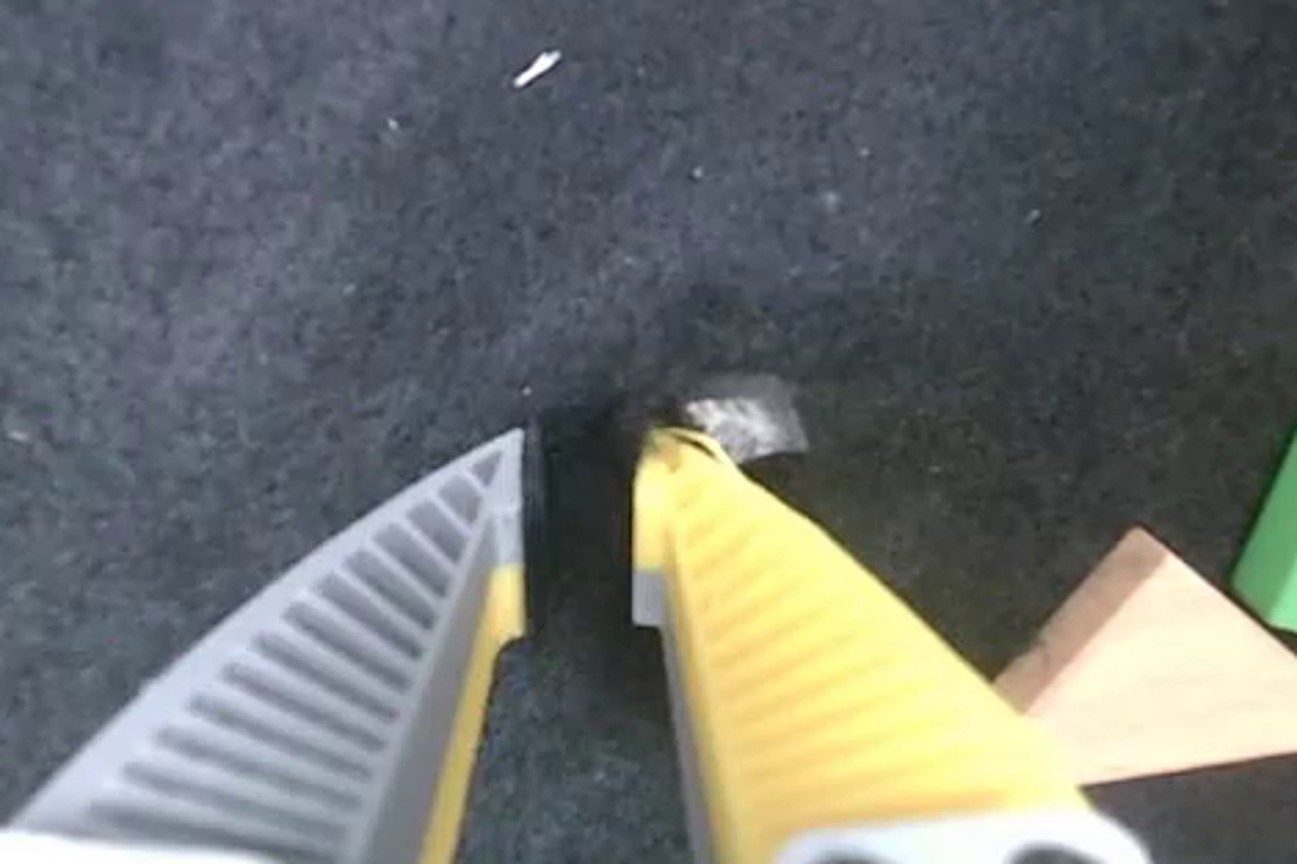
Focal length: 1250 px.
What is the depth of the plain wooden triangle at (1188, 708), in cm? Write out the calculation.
Physical size ≈ 2.1 cm
Endpoints: (1131, 778), (1258, 625)
Apparent size = √((1258 - 1131)² + (778 - 625)²) = 199 px
Depth = focal length · physical size / apparent size = 1250 · 2.1 / 199 = 13.2 cm
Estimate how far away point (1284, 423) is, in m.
0.13
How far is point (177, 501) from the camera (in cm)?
12.4
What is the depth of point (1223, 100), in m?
0.12
